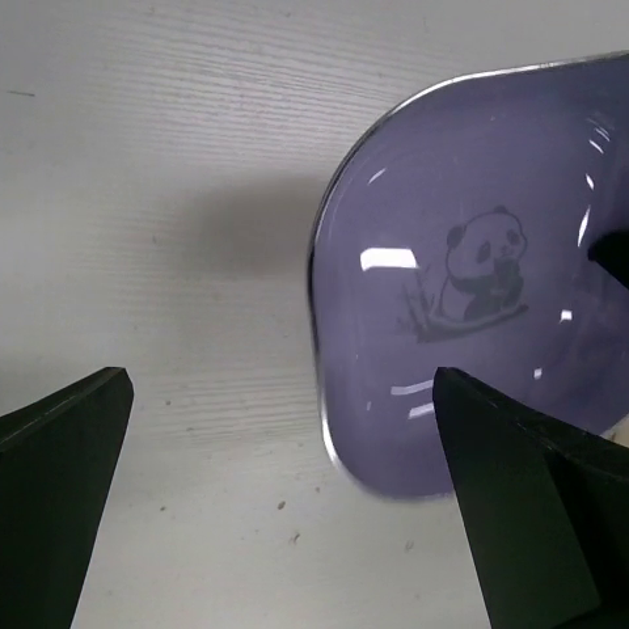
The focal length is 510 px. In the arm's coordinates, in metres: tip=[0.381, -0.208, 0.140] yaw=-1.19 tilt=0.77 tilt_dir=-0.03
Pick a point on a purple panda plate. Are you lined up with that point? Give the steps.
Purple panda plate: at (467, 209)
Spot straight below the gripper: (199, 307)
Error right in the image: about 0.077 m
Error up in the image: about 0.049 m
Image right, in the arm's axes = (cos(yaw), sin(yaw)) = (cos(-1.19), sin(-1.19)) = (0.372, -0.928)
Image up, in the arm's axes = (-sin(yaw), cos(yaw)) = (0.928, 0.372)
Move = error right * image right + error up * image up = 0.077 * (0.372, -0.928) + 0.049 * (0.928, 0.372) = (0.074, -0.053) m
Target = tip + move = (0.381, -0.208) + (0.074, -0.053) = (0.455, -0.261) m
Length of the move = sqrt(0.074^2 + (-0.053)^2) = 0.091 m
Lined up (within 0.02 m)? 0.091 >= 0.02, so no
